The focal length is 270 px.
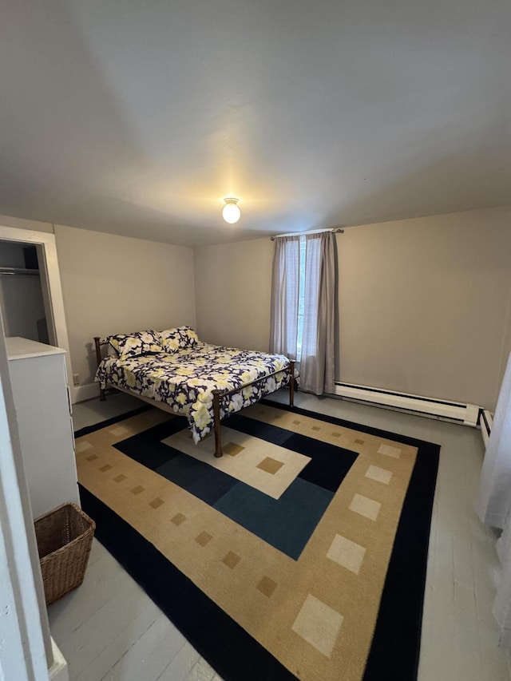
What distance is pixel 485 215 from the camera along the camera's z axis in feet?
8.52

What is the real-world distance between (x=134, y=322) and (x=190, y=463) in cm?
252

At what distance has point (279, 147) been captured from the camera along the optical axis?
1503 mm

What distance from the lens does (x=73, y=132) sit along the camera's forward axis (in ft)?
4.47

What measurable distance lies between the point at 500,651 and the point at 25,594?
1.69 meters

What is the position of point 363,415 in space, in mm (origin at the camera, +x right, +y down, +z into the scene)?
(1231, 854, 3104)

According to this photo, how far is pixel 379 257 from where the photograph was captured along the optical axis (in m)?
3.18

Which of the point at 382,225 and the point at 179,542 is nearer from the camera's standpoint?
the point at 179,542

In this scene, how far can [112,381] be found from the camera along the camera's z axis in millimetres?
3256

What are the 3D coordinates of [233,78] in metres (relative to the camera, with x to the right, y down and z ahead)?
(-0.08, -0.98, 1.02)

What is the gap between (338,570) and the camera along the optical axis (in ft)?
4.55

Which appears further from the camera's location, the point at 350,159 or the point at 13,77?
the point at 350,159

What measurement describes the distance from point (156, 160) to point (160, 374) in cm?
185

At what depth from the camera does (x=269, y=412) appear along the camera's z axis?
126 inches

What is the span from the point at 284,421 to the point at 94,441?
1.87 metres

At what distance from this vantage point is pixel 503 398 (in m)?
1.53

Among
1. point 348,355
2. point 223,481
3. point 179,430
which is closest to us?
point 223,481

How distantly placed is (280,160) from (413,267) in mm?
2085

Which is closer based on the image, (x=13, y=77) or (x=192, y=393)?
(x=13, y=77)

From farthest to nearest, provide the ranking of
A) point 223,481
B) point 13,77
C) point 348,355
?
point 348,355 → point 223,481 → point 13,77

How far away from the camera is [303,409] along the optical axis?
10.6 ft

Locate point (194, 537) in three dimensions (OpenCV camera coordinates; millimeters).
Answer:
(-350, 1129, 1562)

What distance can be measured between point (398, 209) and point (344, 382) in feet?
6.75
